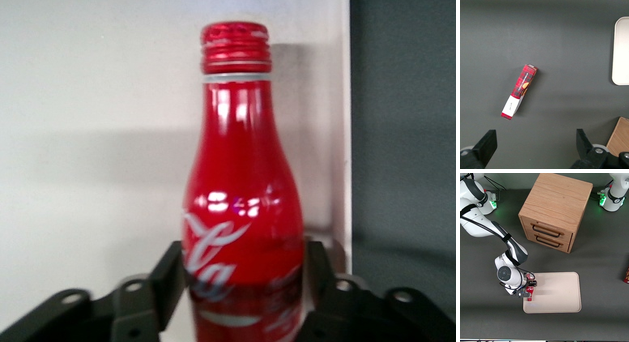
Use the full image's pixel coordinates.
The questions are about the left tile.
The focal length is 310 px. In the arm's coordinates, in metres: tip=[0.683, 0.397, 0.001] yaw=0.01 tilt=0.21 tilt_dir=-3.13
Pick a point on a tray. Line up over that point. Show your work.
Tray: pixel (97, 76)
Where the gripper would land: (243, 255)
Error right in the image ≈ -0.094 m
Error up in the image ≈ 0.093 m
Image right, in the arm's axes = (cos(yaw), sin(yaw)) = (cos(0.01), sin(0.01)) = (1.000, 0.010)
Image up, in the arm's axes = (-sin(yaw), cos(yaw)) = (-0.010, 1.000)
Move = error right × image right + error up × image up = -0.094 × (1.000, 0.010) + 0.093 × (-0.010, 1.000) = (-0.095, 0.092) m
New position = tip + move = (0.683, 0.397) + (-0.095, 0.092) = (0.588, 0.489) m
Length of the move = √((-0.095)² + 0.092²) = 0.132 m
Lined up before moving (within 0.02 m)? 0.132 ≥ 0.02, so no
